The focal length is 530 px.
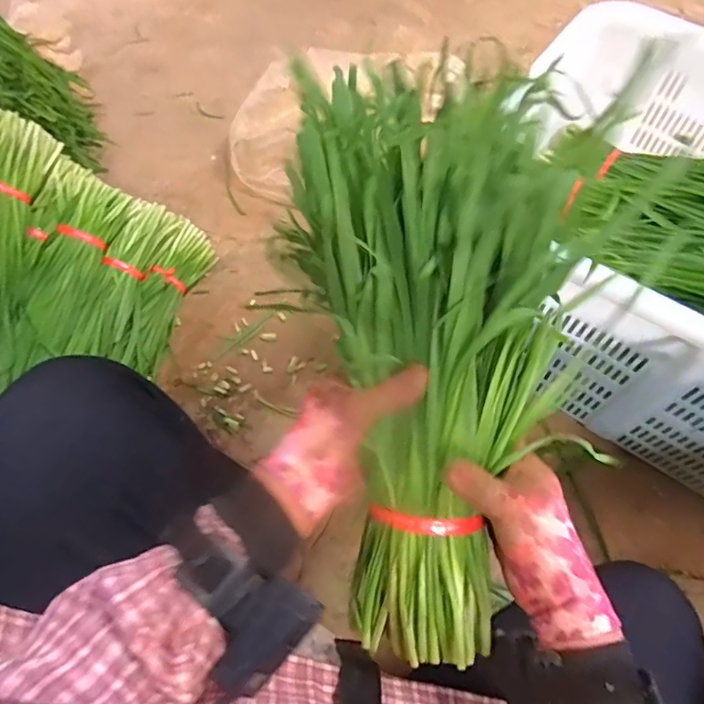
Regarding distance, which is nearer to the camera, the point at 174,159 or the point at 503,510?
the point at 503,510

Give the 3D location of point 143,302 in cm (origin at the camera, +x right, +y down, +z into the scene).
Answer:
(-34.5, -8.1, 87.4)

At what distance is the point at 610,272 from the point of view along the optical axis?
46.2 cm

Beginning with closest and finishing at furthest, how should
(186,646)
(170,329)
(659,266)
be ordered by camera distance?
(186,646), (659,266), (170,329)

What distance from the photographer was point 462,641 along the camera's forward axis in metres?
0.37

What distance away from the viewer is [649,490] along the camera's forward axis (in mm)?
786

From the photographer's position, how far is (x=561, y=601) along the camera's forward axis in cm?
32.7

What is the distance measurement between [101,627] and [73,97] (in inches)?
47.57

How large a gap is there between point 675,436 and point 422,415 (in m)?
0.49

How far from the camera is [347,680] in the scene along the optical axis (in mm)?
392

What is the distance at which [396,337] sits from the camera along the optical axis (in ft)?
1.27

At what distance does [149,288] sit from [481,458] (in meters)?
0.69

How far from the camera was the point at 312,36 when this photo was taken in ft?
4.19

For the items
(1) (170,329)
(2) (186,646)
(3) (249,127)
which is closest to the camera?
(2) (186,646)

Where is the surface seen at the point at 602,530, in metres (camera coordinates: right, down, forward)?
(0.358, 0.256, 0.755)

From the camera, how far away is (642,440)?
74.7 centimetres

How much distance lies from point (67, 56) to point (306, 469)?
51.55 inches

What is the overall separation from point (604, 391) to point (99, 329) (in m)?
0.74

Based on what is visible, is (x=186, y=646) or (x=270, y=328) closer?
(x=186, y=646)

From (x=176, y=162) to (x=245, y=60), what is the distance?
0.35 m

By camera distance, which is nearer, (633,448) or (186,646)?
(186,646)

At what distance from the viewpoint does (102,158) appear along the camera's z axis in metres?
1.14

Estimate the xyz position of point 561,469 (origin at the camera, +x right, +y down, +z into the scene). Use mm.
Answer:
(323, 182, 814)
